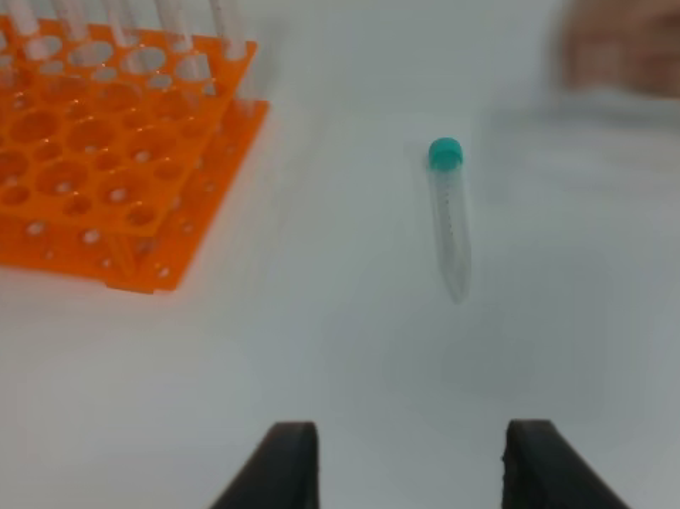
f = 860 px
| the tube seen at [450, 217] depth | 19.7 inches |
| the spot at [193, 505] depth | 15.6 inches |
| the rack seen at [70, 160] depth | 19.1 inches |
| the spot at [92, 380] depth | 17.6 inches |
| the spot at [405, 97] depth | 22.7 inches |
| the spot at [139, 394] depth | 17.2 inches |
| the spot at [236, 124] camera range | 21.5 inches |
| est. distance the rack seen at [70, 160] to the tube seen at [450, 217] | 8.4 inches |
